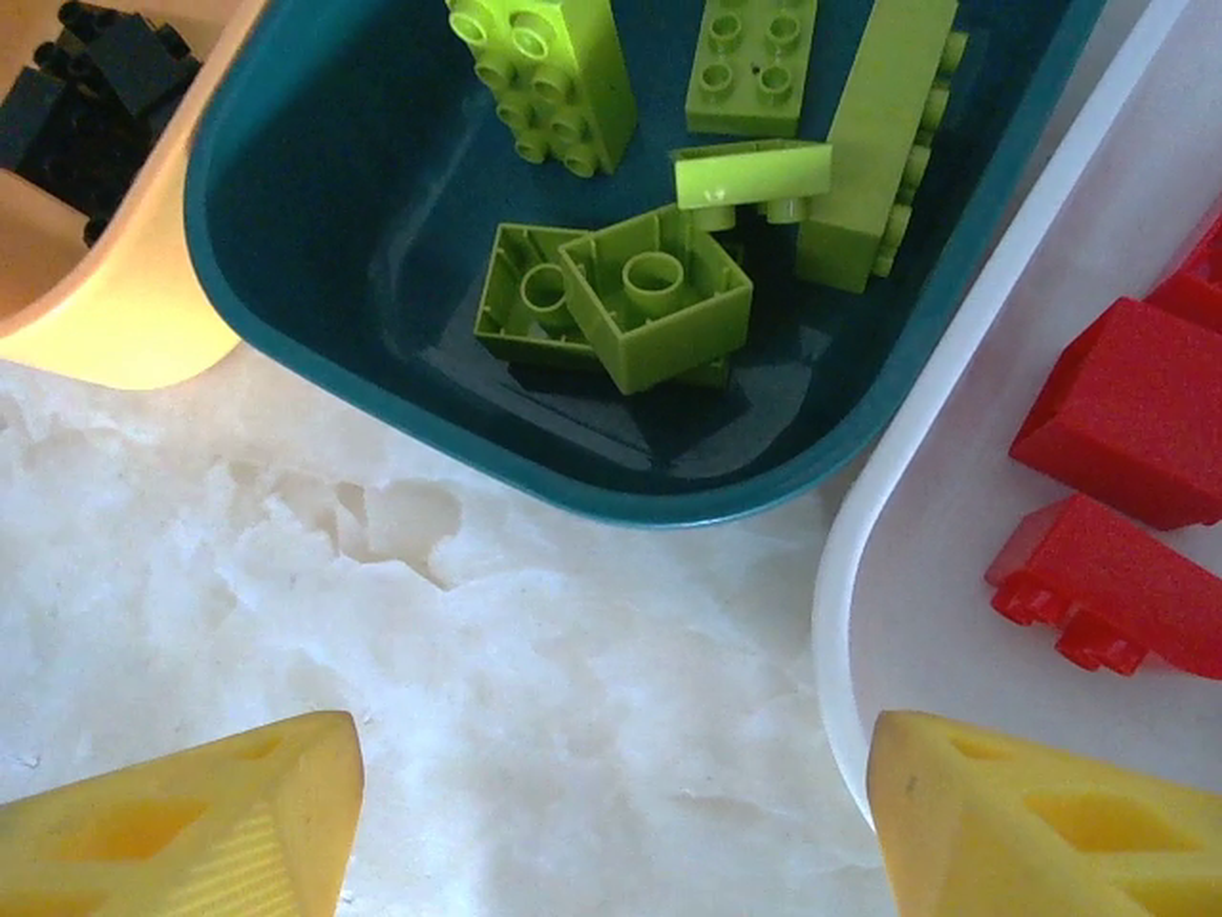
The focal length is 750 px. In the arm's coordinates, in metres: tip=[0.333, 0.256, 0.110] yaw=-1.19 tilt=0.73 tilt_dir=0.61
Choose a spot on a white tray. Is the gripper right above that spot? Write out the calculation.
White tray: at (909, 639)
Where the gripper would land: (692, 704)
Error right in the picture ≈ 0.053 m
Error up in the picture ≈ 0.016 m
Picture right, in the arm's axes = (cos(yaw), sin(yaw)) = (cos(-1.19), sin(-1.19)) = (0.372, -0.928)
Picture up, in the arm's axes = (-sin(yaw), cos(yaw)) = (0.928, 0.372)
Move = error right × picture right + error up × picture up = 0.053 × (0.372, -0.928) + 0.016 × (0.928, 0.372) = (0.035, -0.043) m
New position = tip + move = (0.333, 0.256) + (0.035, -0.043) = (0.368, 0.213) m
Length of the move = √(0.035² + (-0.043)²) = 0.055 m
Lined up (within 0.02 m)? 0.055 ≥ 0.02, so no
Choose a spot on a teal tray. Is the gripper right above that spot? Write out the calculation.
Teal tray: at (354, 176)
Where the gripper would land: (692, 704)
Error right in the picture ≈ -0.084 m
Error up in the picture ≈ 0.139 m
Picture right, in the arm's axes = (cos(yaw), sin(yaw)) = (cos(-1.19), sin(-1.19)) = (0.372, -0.928)
Picture up, in the arm's axes = (-sin(yaw), cos(yaw)) = (0.928, 0.372)
Move = error right × picture right + error up × picture up = -0.084 × (0.372, -0.928) + 0.139 × (0.928, 0.372) = (0.098, 0.130) m
New position = tip + move = (0.333, 0.256) + (0.098, 0.130) = (0.431, 0.386) m
Length of the move = √(0.098² + 0.130²) = 0.163 m
Lined up (within 0.02 m)? 0.163 ≥ 0.02, so no
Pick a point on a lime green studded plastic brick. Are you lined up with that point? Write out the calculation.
Lime green studded plastic brick: at (548, 56)
Where the gripper would land: (692, 704)
Error right in the picture ≈ -0.023 m
Error up in the picture ≈ 0.147 m
Picture right, in the arm's axes = (cos(yaw), sin(yaw)) = (cos(-1.19), sin(-1.19)) = (0.372, -0.928)
Picture up, in the arm's axes = (-sin(yaw), cos(yaw)) = (0.928, 0.372)
Move = error right × picture right + error up × picture up = -0.023 × (0.372, -0.928) + 0.147 × (0.928, 0.372) = (0.128, 0.076) m
New position = tip + move = (0.333, 0.256) + (0.128, 0.076) = (0.461, 0.332) m
Length of the move = √(0.128² + 0.076²) = 0.149 m
Lined up (within 0.02 m)? 0.149 ≥ 0.02, so no
